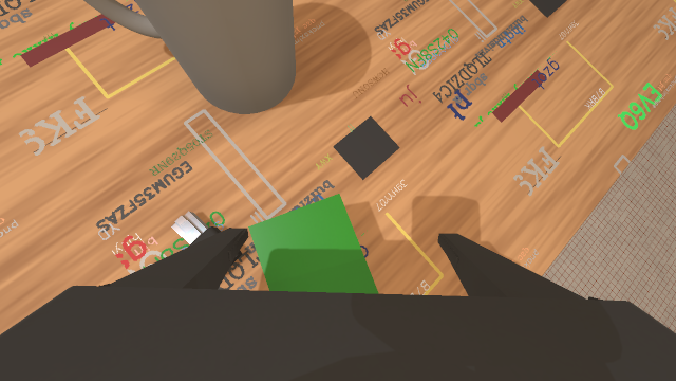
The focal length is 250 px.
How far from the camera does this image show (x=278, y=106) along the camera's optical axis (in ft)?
0.55

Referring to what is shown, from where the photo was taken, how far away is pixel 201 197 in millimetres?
150

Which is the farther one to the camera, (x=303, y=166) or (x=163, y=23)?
(x=303, y=166)

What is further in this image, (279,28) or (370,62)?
(370,62)

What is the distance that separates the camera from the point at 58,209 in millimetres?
139

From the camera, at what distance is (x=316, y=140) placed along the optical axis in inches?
6.55

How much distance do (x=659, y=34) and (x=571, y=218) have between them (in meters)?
0.21

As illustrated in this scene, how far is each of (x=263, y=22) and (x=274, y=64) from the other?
27 millimetres

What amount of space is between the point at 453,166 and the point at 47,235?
9.58 inches

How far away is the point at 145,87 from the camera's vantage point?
159 millimetres

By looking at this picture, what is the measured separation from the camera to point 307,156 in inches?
6.43

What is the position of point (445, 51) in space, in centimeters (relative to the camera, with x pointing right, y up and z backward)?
(8.2, 10.7, -19.4)

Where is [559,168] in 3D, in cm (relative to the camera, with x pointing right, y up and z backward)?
(16.3, 1.6, -18.6)

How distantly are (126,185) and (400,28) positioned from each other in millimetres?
214

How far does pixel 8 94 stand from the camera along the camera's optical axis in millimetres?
147

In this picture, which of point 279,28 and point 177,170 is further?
point 177,170

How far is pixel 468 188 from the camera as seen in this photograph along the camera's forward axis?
0.17m
